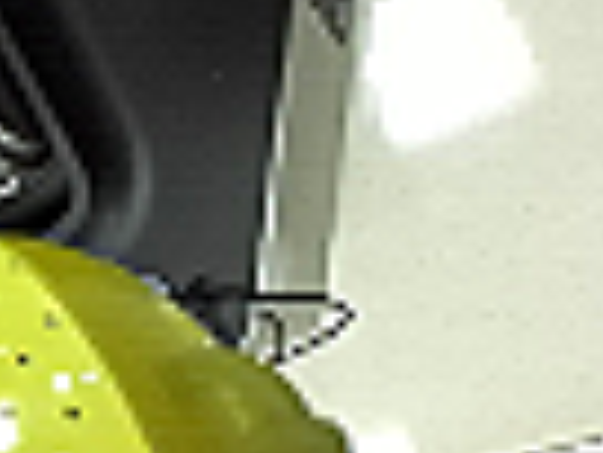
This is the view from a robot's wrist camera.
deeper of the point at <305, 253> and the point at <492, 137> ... The point at <492, 137>
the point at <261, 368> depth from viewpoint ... 17.7 cm
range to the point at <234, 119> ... 45.8 cm
